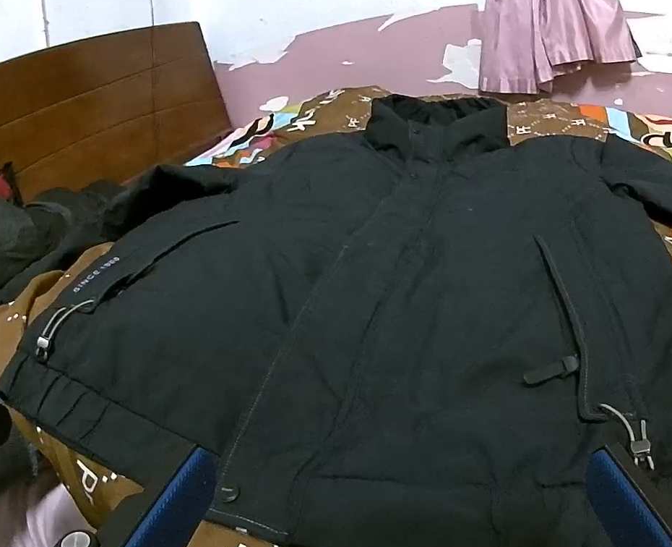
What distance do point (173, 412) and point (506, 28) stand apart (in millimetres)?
1330

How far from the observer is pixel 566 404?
215 millimetres

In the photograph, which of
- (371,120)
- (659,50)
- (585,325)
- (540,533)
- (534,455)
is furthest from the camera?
(659,50)

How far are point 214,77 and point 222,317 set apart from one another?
1491 mm

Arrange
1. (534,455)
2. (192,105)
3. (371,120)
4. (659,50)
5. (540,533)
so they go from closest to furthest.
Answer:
(540,533)
(534,455)
(371,120)
(659,50)
(192,105)

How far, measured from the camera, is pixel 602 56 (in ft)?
3.313

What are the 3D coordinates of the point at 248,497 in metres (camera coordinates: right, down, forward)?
(-0.051, 0.118, 0.214)

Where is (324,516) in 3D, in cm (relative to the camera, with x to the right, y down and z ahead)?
(-0.9, 11.9, 19.6)

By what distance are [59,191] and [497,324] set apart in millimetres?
845

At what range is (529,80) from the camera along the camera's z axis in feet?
3.744

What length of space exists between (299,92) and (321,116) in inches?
18.14

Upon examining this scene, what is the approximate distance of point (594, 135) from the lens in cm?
62.9

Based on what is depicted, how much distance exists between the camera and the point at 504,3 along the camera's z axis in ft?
3.535

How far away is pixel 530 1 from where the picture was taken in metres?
1.017

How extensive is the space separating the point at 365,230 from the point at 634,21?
124.1 cm

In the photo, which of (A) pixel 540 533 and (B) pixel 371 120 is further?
(B) pixel 371 120

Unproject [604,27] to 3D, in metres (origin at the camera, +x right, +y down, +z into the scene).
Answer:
(0.735, -0.745, 0.970)

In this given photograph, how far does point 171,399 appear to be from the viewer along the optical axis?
249 mm

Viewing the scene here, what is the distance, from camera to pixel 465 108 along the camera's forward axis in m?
0.675

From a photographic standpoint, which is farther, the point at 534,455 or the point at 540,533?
the point at 534,455

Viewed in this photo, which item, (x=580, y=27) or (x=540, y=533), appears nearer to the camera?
(x=540, y=533)

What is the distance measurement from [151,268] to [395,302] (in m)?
0.193

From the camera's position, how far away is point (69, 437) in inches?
9.16
